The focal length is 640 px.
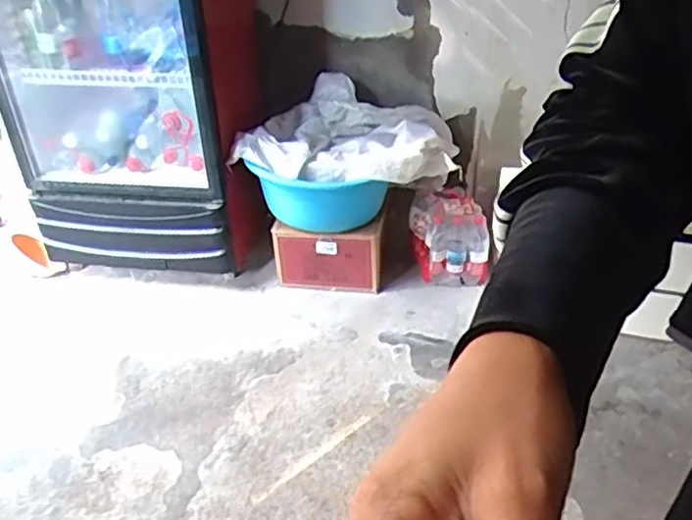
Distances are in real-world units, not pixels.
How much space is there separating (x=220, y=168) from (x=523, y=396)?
4.759 ft

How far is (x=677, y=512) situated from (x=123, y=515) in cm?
103.8

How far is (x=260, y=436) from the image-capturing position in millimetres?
1434

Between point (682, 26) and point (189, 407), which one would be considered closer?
point (682, 26)

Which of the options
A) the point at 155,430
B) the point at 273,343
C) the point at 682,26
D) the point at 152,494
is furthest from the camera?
the point at 273,343

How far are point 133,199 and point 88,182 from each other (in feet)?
0.563

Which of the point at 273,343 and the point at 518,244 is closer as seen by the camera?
the point at 518,244

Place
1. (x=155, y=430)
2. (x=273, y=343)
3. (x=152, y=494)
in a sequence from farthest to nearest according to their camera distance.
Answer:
(x=273, y=343), (x=155, y=430), (x=152, y=494)

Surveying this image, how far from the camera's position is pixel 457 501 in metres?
0.198

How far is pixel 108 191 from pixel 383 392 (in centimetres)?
90.6

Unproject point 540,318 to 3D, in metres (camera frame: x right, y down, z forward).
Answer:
(0.071, 0.021, 0.234)

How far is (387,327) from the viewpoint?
168.9 centimetres

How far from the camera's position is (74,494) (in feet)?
4.313

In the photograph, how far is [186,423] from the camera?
147.6cm

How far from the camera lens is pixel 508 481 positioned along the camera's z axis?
18.9cm

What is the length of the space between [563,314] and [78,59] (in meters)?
1.685

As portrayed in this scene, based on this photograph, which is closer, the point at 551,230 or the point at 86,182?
the point at 551,230

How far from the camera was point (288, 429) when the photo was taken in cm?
144.5

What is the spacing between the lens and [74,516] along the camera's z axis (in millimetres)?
1262

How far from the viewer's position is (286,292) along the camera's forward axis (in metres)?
1.830

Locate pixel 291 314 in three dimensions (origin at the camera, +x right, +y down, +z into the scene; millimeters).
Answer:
(-149, 149, 1762)

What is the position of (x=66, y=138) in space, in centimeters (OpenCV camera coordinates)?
(-74.3, -32.1, 170.6)

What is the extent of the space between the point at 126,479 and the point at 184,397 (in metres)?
0.245
